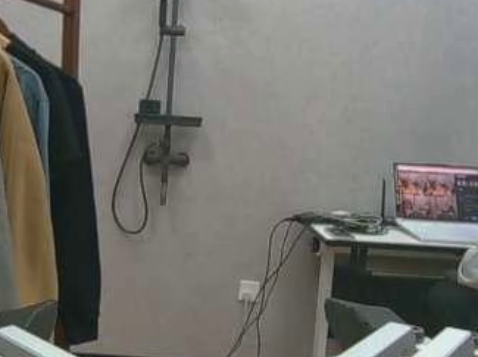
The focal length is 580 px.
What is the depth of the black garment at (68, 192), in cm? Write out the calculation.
Physical size ≈ 63.5 cm
Opposite edges: (42, 58), (96, 335)
Size in the image = √((96 - 42)² + (335 - 58)²) = 282 px
Depth = focal length × physical size / size in the image = 580 × 63.5 / 282 = 130.6 cm
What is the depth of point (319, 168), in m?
2.445
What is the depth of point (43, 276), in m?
1.084
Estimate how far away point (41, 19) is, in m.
2.403
